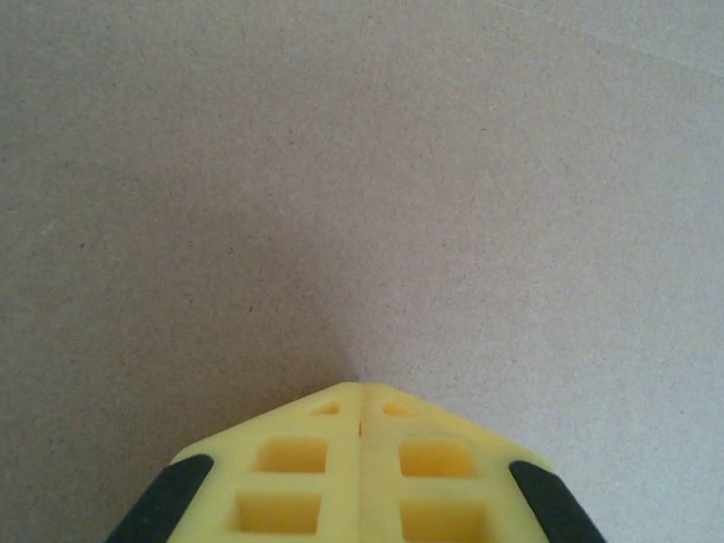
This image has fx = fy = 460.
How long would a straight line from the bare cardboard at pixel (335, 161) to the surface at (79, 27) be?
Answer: approx. 45 millimetres
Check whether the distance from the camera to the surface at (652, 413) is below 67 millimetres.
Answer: no
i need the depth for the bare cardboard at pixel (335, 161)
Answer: approx. 88 millimetres
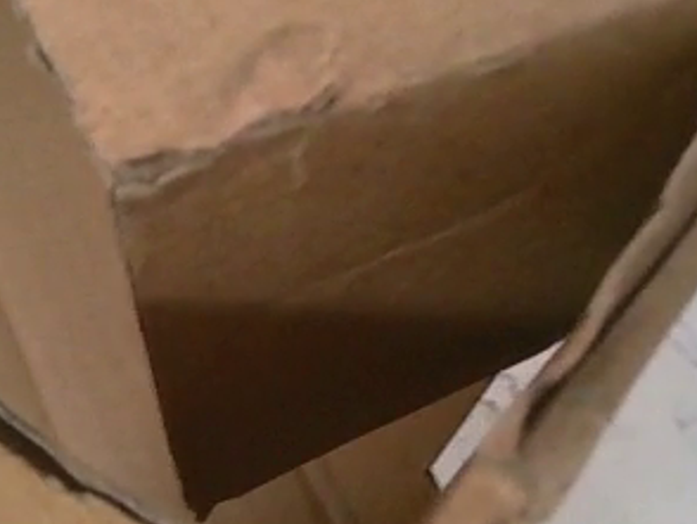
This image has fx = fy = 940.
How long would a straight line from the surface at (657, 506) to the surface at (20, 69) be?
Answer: approx. 190 millimetres
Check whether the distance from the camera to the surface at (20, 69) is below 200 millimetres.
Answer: no
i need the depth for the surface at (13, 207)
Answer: approx. 229 millimetres
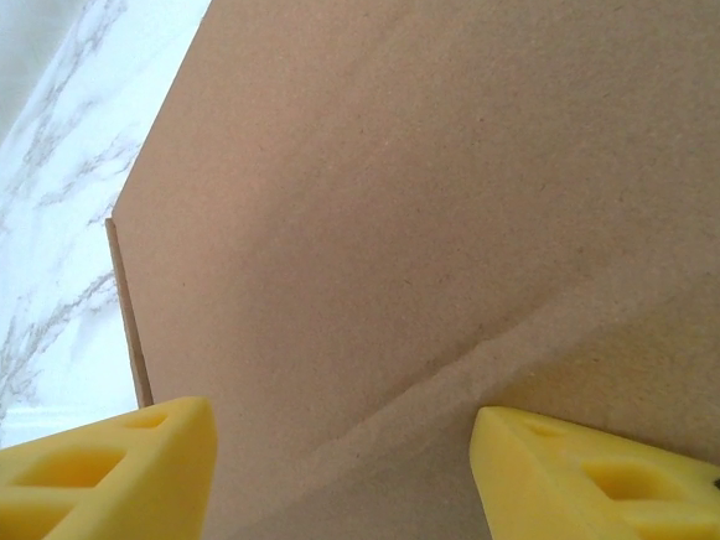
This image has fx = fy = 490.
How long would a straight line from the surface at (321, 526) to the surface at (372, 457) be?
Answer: approx. 29 millimetres
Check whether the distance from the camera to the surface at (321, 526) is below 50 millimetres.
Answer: no
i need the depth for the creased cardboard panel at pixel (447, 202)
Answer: approx. 103 millimetres
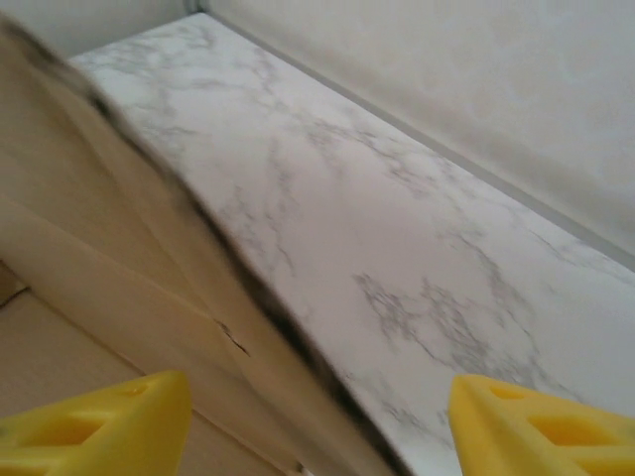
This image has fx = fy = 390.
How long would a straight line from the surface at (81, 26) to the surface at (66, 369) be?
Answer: approx. 569 millimetres
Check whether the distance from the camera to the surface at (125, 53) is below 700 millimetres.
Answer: yes
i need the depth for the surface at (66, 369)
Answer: approx. 272 millimetres
